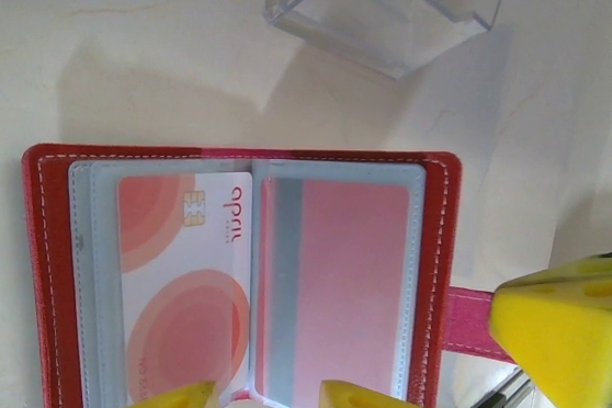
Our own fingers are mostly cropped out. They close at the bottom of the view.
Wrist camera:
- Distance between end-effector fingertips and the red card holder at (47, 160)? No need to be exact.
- Around 8 cm.
